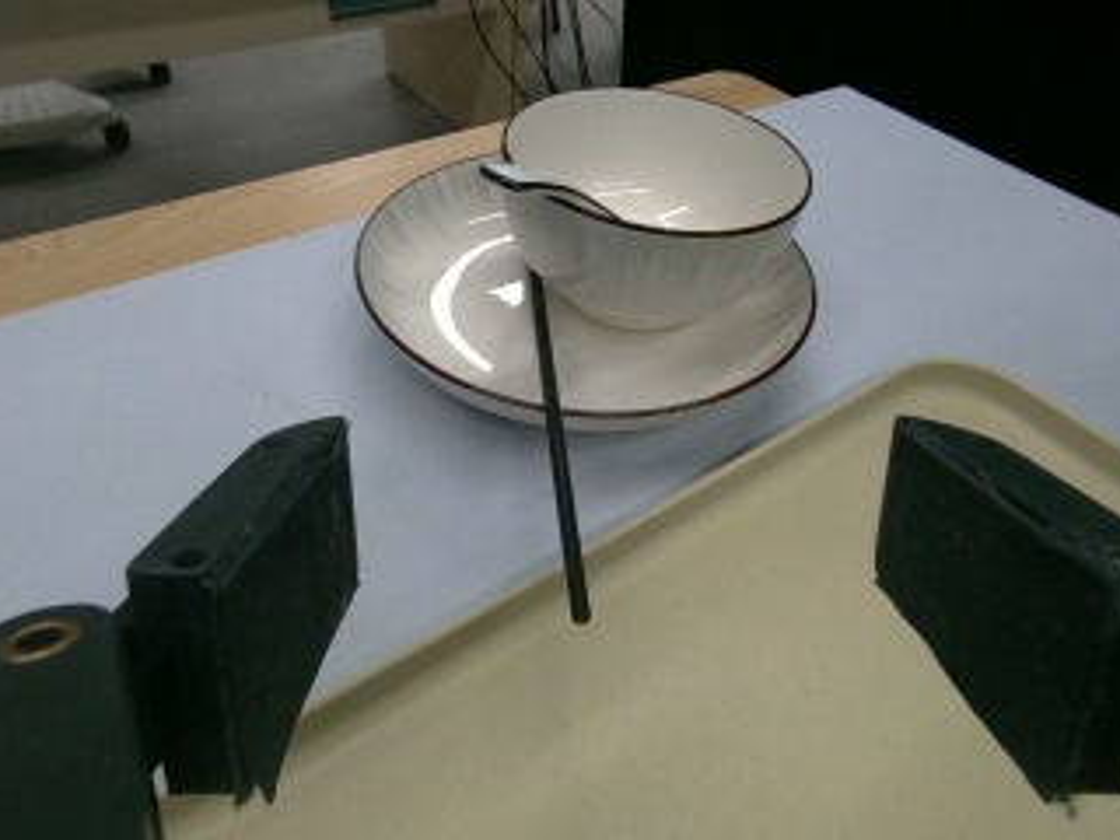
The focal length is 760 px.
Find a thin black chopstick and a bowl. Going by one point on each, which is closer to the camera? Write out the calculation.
Thin black chopstick: at (537, 285), depth ≈ 28.6 cm
Bowl: at (701, 180), depth ≈ 31.9 cm
Compare the depths: 28.6 < 31.9
Answer: thin black chopstick
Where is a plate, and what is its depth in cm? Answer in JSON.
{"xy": [439, 264], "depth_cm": 32.7}
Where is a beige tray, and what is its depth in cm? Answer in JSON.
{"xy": [743, 712], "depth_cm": 20.3}
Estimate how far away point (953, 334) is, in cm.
33.0
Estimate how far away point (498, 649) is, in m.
0.21
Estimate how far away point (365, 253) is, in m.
0.29
